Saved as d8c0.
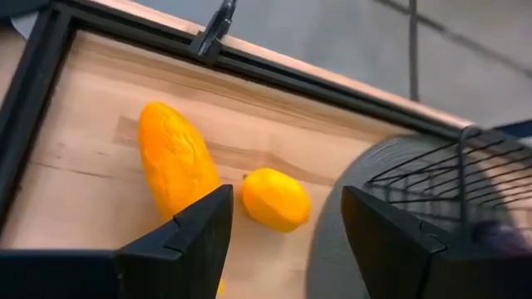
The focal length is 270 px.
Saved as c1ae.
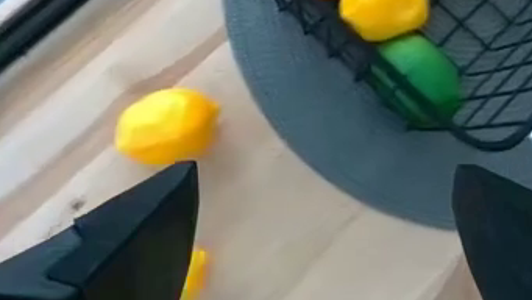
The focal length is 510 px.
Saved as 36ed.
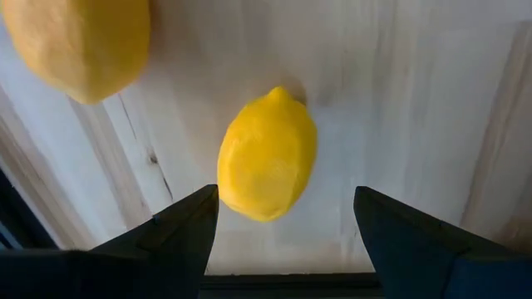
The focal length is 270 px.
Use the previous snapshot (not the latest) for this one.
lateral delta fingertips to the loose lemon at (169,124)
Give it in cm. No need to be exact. 9 cm to the left
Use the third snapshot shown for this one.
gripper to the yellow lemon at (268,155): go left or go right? left
